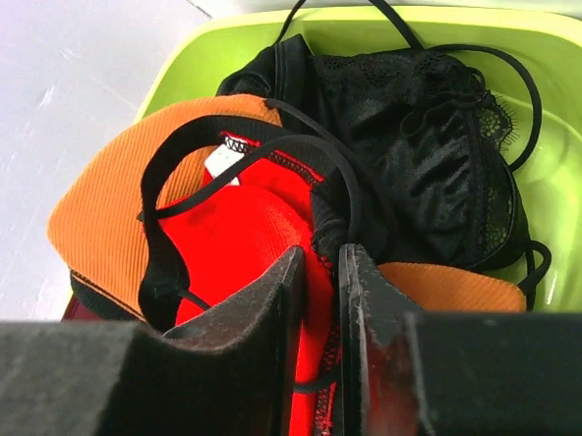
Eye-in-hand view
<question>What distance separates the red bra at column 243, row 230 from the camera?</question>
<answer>The red bra at column 243, row 230 sits about 17.5 centimetres away.</answer>
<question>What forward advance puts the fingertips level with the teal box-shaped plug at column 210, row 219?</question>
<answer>The camera can't see the teal box-shaped plug from here.</answer>
